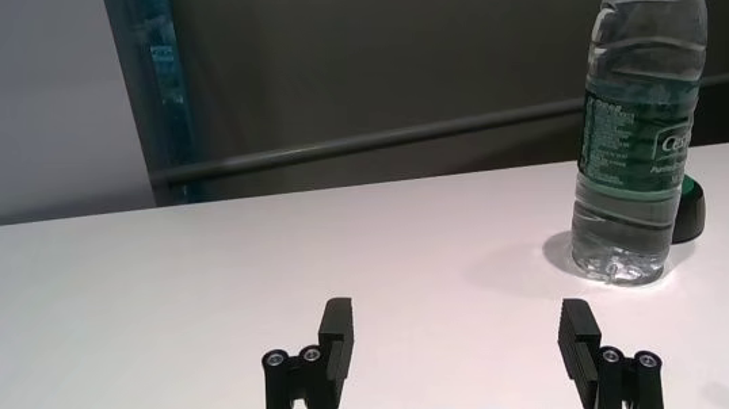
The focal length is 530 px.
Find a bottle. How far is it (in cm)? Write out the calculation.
Location: (645, 58)
Edges: (587, 81), (696, 91)
Size in the image = √((696 - 587)² + (91 - 81)²) = 109 px
Physical size ≈ 5.8 cm
Depth = focal length × physical size / size in the image = 530 × 5.8 / 109 = 28.2 cm
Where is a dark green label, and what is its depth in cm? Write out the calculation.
Location: (633, 149)
Edges: (584, 138), (686, 148)
Size in the image = √((686 - 584)² + (148 - 138)²) = 102 px
Physical size ≈ 5.7 cm
Depth = focal length × physical size / size in the image = 530 × 5.7 / 102 = 29.6 cm
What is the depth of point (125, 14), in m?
0.511
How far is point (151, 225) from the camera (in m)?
0.425
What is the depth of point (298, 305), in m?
0.323
